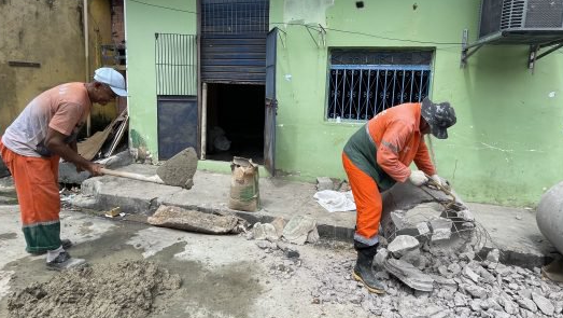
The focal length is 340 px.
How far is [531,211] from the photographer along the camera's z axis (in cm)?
468

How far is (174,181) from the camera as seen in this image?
3.68 m

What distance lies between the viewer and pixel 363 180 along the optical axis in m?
3.03

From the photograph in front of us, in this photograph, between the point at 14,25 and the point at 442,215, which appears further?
the point at 14,25

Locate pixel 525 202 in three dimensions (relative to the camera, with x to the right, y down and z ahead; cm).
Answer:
(351, 61, 479)

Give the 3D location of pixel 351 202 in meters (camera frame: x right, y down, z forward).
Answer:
(0.98, 0.59, 4.70)

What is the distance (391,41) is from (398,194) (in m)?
2.67

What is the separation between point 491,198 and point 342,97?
2660 mm

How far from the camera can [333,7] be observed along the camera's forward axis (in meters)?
5.05

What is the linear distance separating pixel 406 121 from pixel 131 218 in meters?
3.76

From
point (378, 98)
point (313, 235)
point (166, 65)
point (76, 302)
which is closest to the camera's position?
point (76, 302)

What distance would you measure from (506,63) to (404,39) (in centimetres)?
140

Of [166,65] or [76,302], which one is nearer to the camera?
[76,302]

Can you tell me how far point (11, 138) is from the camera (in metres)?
3.12

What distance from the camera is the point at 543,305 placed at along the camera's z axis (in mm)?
2808

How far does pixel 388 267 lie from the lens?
314 centimetres

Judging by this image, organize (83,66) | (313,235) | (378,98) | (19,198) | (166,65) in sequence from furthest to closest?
(83,66) > (166,65) > (378,98) > (313,235) > (19,198)

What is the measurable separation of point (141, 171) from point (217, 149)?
1.89 meters

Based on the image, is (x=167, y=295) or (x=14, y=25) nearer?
(x=167, y=295)

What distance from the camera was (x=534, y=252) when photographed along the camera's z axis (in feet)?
11.7

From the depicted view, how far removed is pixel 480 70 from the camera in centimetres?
458

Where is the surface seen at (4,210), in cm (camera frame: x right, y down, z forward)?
(-382, 70, 485)

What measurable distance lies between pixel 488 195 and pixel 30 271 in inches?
222
